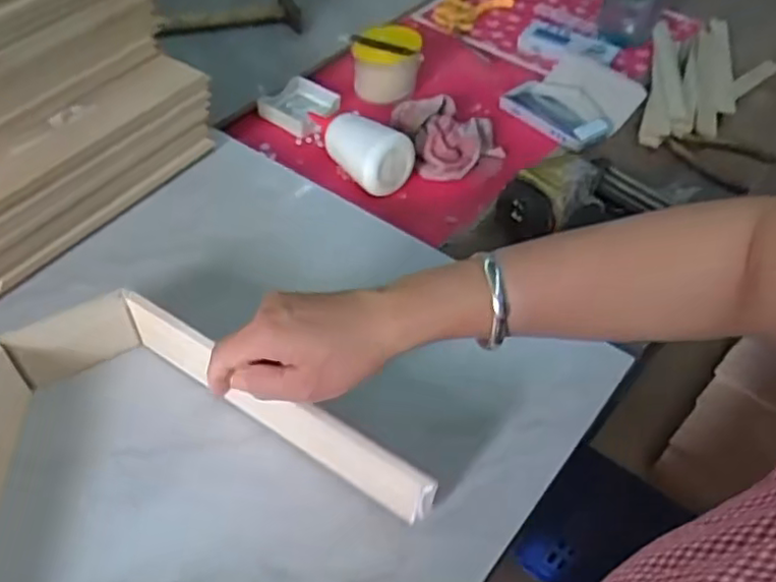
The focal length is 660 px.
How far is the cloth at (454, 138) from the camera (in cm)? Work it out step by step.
Edges: (425, 98), (461, 180)
True size ≈ 10.2 cm
Apparent size = √((461 − 425)² + (180 − 98)²) = 90 px
Distance from the camera = focal length × true size ÷ apparent size = 660 × 10.2 ÷ 90 = 74.8 cm
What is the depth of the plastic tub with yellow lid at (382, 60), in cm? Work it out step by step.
Edges: (386, 24), (386, 106)
True size ≈ 9.8 cm
Apparent size = 106 − 24 = 82 px
Distance from the camera = focal length × true size ÷ apparent size = 660 × 9.8 ÷ 82 = 78.9 cm
